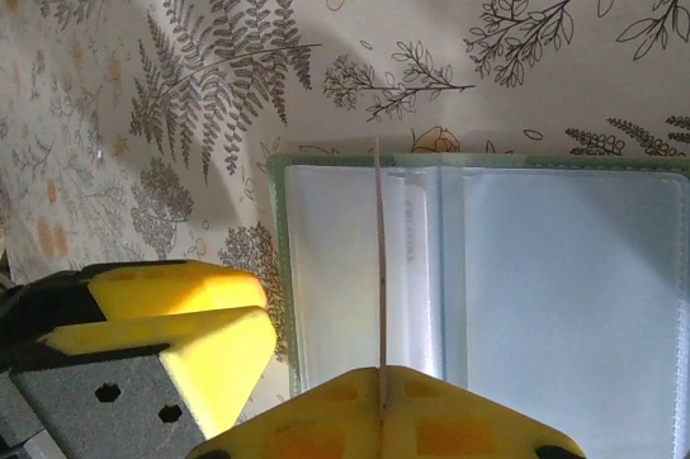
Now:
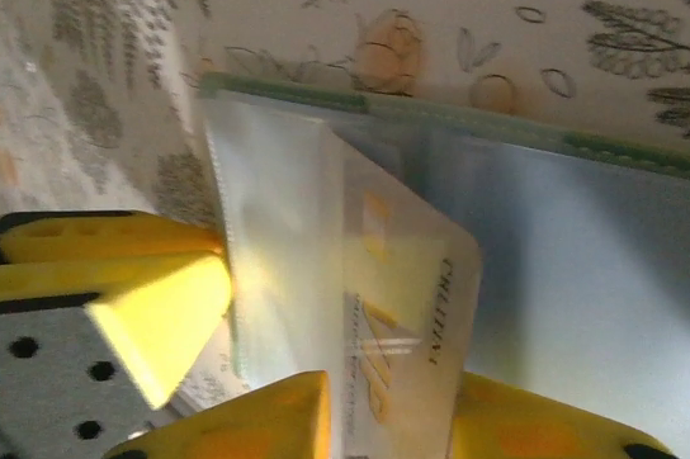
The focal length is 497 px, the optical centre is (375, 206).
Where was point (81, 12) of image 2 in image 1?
[163, 113]
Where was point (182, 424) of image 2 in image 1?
on the gripper
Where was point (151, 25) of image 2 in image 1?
[232, 127]
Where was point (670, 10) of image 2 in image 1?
[617, 136]
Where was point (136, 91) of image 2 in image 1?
[211, 176]
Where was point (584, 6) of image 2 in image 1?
[567, 131]
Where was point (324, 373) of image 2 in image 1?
moved
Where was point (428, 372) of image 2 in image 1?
moved
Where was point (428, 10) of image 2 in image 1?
[463, 128]
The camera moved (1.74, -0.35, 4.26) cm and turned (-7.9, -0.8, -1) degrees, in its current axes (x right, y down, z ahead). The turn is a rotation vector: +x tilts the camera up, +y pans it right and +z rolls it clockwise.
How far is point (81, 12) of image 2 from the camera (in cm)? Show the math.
In image 1: (163, 113)
Lens distortion: small
With the camera's turn undone = (163, 113) rotated by (7.9, 0.8, 1) degrees = (166, 37)
Parallax in x = 166 - 81 = 85 px
Pixels from centre = 166 - 375 = -209 px
Depth = (focal length * move right - pixels from centre * move ahead) / parallax = (497 * 1.74 - (-209) * 4.26) / 85 = (864.78 - (-890.34)) / 85 = 1755.12 / 85 = 20.6 cm
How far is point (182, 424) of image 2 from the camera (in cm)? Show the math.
In image 1: it moves with the camera, so can't triangulate
Estimated depth ≈ 7.1 cm
